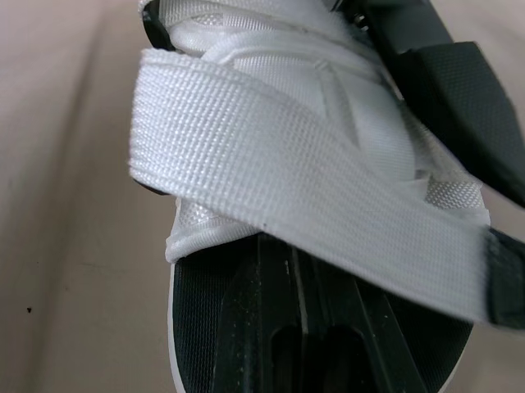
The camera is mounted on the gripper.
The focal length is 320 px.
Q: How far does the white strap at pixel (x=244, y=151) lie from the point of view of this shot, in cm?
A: ~5.7 centimetres
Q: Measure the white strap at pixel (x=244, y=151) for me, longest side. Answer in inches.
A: ~3.1 inches
